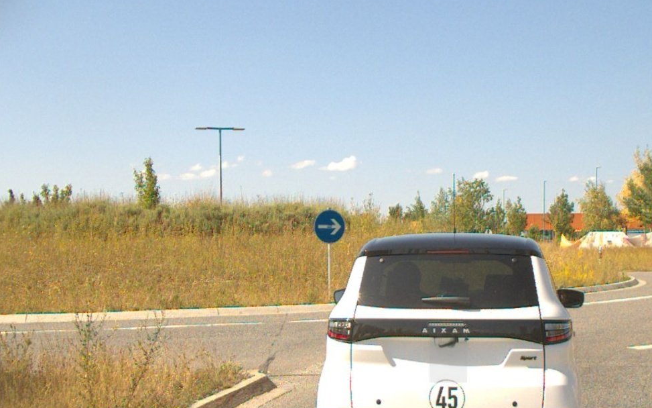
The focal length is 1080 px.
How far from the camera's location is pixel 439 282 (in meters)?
5.97

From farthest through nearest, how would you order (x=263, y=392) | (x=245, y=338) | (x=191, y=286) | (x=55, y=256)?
(x=55, y=256), (x=191, y=286), (x=245, y=338), (x=263, y=392)

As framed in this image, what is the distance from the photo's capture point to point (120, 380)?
8.52 metres

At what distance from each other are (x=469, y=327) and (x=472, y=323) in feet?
0.19

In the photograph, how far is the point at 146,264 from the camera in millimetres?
21444

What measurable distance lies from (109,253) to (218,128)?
3471 centimetres

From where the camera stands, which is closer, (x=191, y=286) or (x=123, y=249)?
(x=191, y=286)

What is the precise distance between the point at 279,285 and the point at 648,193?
56.9 meters

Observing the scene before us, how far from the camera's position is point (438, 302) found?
5944mm

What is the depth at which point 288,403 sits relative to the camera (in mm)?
9151

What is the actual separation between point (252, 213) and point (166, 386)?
17.4m

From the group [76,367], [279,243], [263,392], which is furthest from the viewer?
[279,243]

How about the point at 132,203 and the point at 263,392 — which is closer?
the point at 263,392

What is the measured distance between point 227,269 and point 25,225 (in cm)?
654

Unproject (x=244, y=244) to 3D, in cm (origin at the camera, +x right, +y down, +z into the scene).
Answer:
(-177, 83, 2347)

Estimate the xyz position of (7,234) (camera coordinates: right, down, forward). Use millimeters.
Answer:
(-7219, 655, 24659)

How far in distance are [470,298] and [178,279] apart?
15.3m

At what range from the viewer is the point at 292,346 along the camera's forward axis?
13.2m

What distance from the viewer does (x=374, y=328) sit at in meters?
5.99

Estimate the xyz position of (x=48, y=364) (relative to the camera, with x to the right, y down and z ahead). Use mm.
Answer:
(-2114, 1162, 8261)

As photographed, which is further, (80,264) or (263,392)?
(80,264)

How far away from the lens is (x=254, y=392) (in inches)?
370

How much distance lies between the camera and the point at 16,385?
328 inches
